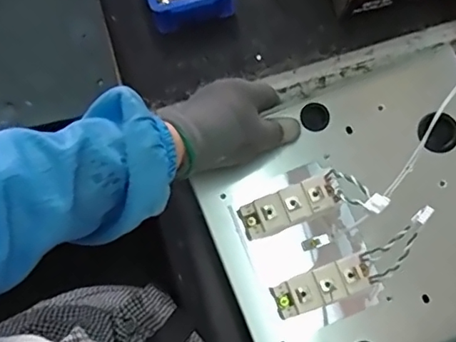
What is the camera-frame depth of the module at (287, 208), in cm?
48.4
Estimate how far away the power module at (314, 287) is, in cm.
47.4
